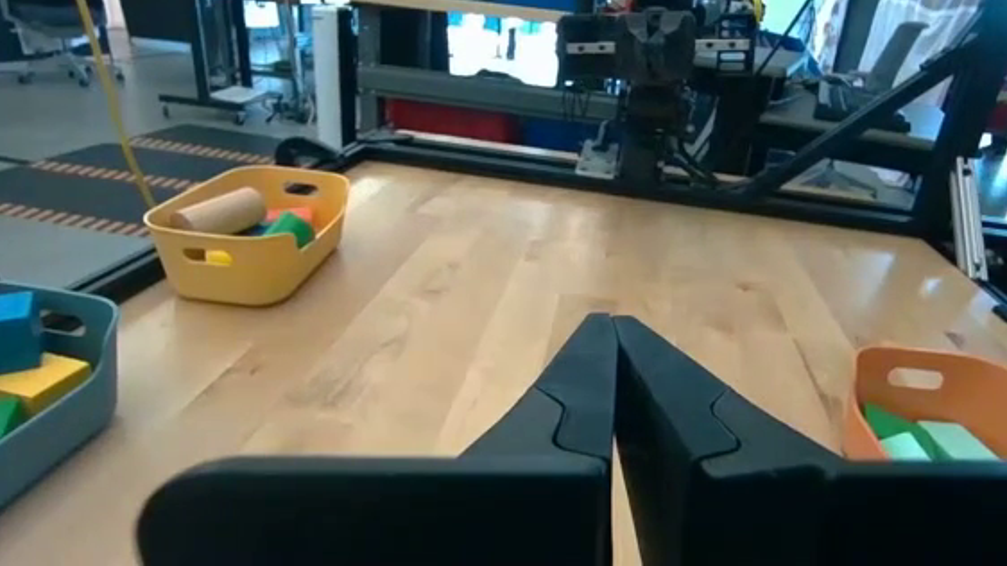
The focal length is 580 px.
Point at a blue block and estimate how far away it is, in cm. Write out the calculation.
Location: (8, 312)
Edges: (10, 292), (10, 371)
Apparent size = 371 - 292 = 79 px
Real size: about 3.9 cm
Distance = focal length * real size / apparent size = 580 * 3.9 / 79 = 28.6 cm
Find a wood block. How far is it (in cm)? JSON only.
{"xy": [40, 385], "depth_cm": 27.6}
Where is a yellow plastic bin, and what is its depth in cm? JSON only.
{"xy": [267, 267], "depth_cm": 40.1}
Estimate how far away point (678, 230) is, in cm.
65.6
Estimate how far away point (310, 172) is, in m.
0.521
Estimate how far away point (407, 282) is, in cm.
47.6
